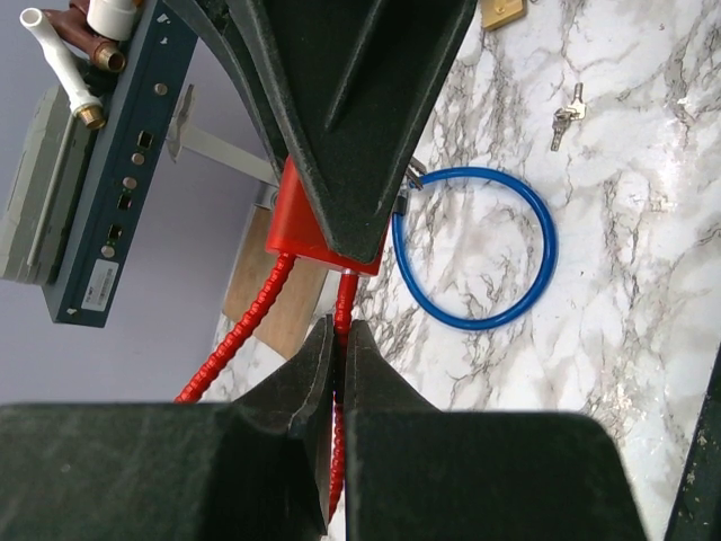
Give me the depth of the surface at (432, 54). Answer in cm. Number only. 12.6
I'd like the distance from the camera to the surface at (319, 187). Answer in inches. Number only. 4.6
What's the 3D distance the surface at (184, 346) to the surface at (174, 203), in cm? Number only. 25.7
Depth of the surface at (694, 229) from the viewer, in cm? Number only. 37.1
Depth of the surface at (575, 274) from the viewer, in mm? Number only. 427
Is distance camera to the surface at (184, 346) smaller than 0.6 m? No
